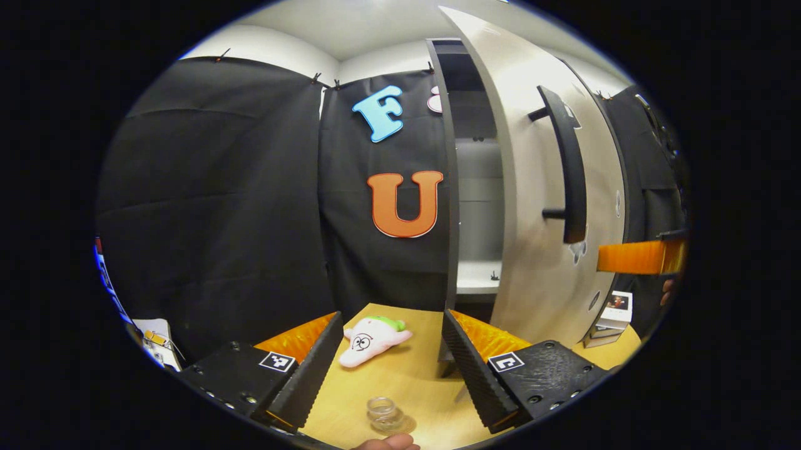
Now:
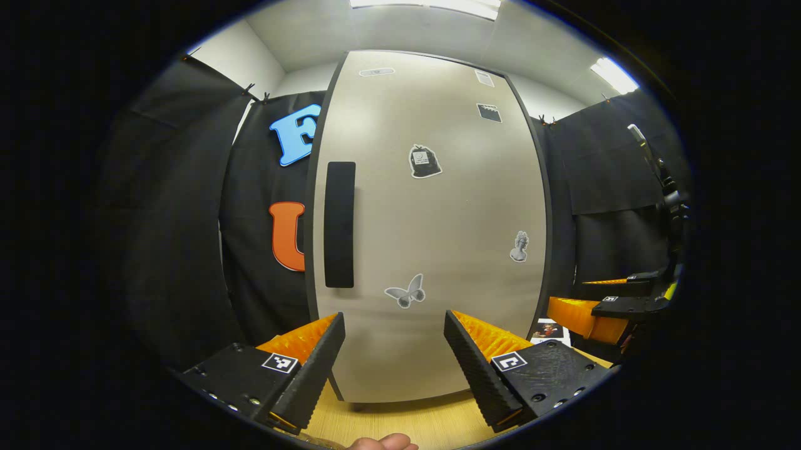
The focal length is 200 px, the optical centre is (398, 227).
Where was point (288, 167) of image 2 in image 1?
[381, 143]
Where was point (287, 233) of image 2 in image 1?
[387, 202]
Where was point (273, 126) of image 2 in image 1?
[355, 108]
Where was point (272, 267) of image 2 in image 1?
[373, 236]
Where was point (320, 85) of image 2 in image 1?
[390, 68]
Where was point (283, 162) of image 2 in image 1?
[374, 139]
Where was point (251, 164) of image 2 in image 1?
[341, 143]
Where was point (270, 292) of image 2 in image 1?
[371, 260]
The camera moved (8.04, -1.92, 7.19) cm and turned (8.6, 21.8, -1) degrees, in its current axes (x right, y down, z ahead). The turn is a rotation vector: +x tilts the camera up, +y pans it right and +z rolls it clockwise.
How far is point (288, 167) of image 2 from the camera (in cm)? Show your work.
Match in image 1: (381, 143)
Lens distortion: too large to triangulate
Depth by eye ≈ 68.4 cm
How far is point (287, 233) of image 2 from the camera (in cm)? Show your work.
Match in image 1: (387, 202)
Lens distortion: too large to triangulate
Depth by eye ≈ 64.6 cm
